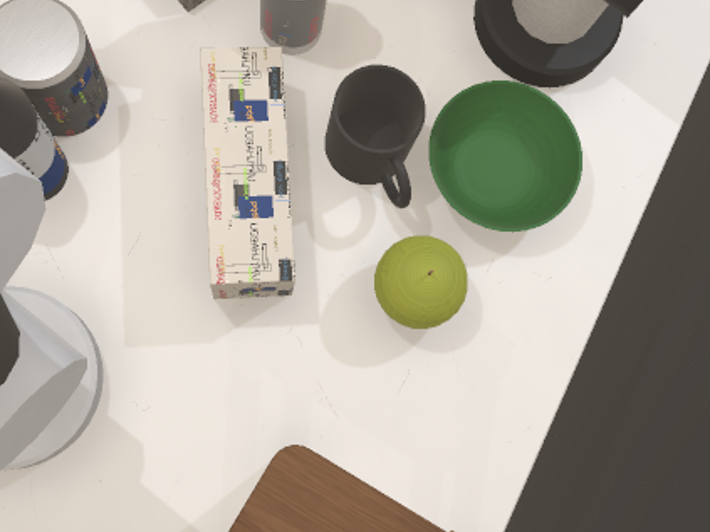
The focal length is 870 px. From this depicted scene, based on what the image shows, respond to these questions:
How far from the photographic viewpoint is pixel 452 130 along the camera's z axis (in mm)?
763

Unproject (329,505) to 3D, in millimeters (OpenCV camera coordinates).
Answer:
(-16, 151, 544)

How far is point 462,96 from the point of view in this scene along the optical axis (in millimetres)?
745

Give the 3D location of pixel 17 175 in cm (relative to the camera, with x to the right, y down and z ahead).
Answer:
(-11.8, -3.2, 30.5)

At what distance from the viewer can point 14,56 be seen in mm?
635

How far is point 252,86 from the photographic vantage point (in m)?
0.695

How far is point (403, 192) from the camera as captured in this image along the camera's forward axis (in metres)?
0.695

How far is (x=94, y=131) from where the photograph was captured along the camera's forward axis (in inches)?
29.26

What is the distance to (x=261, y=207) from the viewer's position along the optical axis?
0.676m

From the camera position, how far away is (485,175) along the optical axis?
0.772m

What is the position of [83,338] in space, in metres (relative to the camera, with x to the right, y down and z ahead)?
(-0.211, 0.056, 0.673)

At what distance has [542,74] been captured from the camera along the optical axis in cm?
77.1
